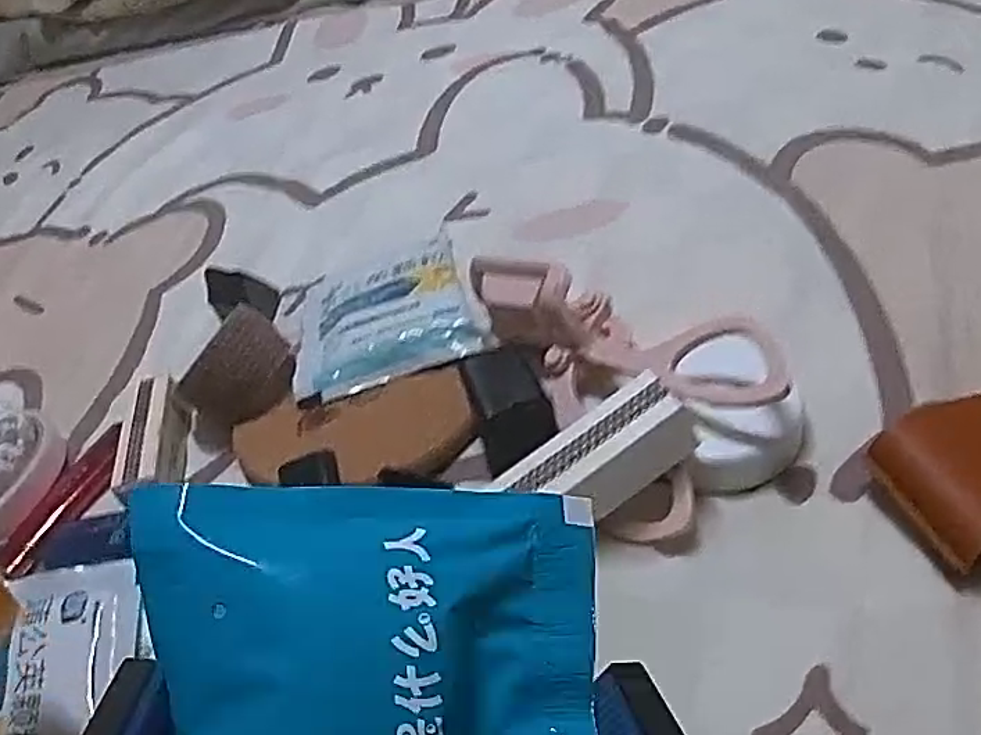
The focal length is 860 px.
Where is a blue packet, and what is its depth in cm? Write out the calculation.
Location: (373, 660)
Edge pixels: (171, 716), (589, 695)
Apparent span = sqrt((589 - 171)**2 + (716 - 695)**2) = 419 px
Physical span ~ 5.5 cm
Distance = focal length * physical span / apparent span = 860 * 5.5 / 419 = 11.3 cm
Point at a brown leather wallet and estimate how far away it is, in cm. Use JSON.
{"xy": [974, 466], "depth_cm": 18.9}
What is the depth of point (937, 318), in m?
0.25
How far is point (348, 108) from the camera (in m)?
0.51
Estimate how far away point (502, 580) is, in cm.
10.9
